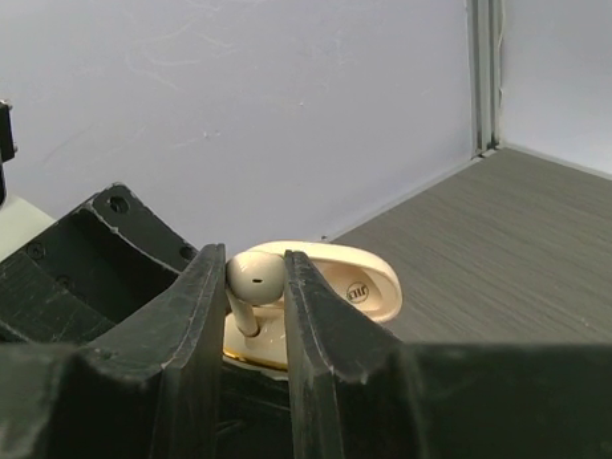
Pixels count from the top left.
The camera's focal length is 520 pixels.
* **Distance (the cream-white earbud at column 258, row 279, the open lid at column 360, row 285):** 1.3 inches
* **the open lid at column 360, row 285 camera distance:** 6.1 inches
* **point column 397, row 29 depth beyond the cream-white earbud at column 258, row 279:** 21.4 inches
* **point column 169, row 276 camera range:** 7.1 inches
* **distance camera to point column 422, row 139:** 30.9 inches
* **point column 591, row 199 observed depth:** 25.1 inches
* **lens-to-point column 81, row 267 distance:** 7.0 inches
